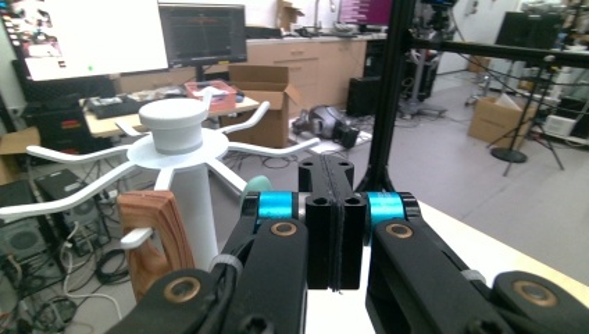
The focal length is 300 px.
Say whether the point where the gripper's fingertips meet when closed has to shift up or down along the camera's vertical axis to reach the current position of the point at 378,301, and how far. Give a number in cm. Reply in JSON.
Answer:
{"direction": "down", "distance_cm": 2.6}

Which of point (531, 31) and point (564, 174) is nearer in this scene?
point (564, 174)

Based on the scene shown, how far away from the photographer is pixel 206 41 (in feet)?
5.64

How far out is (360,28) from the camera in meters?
3.57

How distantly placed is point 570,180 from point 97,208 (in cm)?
317.3

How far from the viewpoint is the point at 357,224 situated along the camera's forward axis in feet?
0.27

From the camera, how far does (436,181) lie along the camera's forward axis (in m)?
2.24

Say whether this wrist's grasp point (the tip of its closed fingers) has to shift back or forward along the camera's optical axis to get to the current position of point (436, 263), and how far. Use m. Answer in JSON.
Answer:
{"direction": "back", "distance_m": 0.055}

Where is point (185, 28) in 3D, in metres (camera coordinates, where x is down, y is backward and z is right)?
(-0.744, -1.618, -0.590)

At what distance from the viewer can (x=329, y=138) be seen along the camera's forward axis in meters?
2.73

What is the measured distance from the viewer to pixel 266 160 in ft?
8.05

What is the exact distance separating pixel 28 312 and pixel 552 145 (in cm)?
396.3

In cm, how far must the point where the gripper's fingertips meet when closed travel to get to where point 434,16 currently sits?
144.0

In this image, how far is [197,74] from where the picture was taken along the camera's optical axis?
1.82 meters

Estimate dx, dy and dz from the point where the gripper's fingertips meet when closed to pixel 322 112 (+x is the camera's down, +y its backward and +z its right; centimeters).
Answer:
(-50.4, -264.0, 24.7)

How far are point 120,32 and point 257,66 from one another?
1.27 metres

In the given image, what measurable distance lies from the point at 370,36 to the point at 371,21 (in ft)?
0.74

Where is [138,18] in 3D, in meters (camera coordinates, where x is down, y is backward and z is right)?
(-0.710, -1.439, -0.753)

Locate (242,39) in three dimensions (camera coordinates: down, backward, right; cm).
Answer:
(-78.9, -187.1, -32.6)

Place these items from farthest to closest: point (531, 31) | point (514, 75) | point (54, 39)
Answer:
1. point (514, 75)
2. point (531, 31)
3. point (54, 39)

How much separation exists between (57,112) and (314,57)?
7.461 feet

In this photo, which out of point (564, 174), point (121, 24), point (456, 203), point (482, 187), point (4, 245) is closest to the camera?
point (4, 245)

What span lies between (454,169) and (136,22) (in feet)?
7.81

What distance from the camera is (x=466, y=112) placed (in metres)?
3.75

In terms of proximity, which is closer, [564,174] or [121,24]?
[121,24]

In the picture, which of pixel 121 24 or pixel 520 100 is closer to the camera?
pixel 121 24

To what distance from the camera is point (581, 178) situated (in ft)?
7.57
